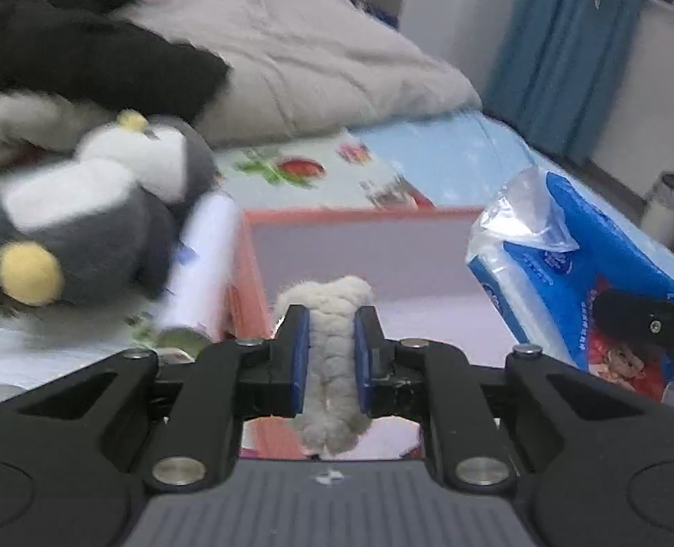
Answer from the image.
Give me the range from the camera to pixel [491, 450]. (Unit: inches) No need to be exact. Pixel [491, 450] sits about 3 inches away.
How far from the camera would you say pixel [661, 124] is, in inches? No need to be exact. Depth: 75 inches.
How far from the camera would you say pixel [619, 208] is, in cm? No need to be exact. It's 208 centimeters away.
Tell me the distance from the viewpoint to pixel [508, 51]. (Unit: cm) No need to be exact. Somewhere near 225 centimeters.
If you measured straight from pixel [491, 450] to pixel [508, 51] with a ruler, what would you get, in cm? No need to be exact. 258 centimeters or so.
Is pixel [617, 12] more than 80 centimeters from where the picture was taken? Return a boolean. True
